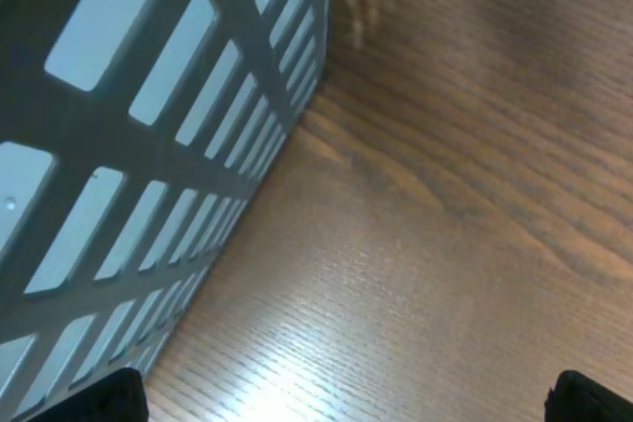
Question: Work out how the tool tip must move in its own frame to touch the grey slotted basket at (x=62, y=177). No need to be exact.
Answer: 4cm to the left / 5cm up / 0cm forward.

